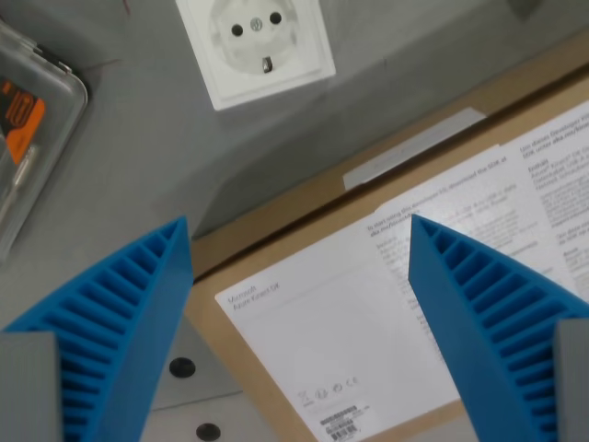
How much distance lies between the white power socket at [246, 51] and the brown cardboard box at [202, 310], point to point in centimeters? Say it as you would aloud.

Thirteen centimetres

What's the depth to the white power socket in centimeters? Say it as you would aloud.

Twenty-seven centimetres

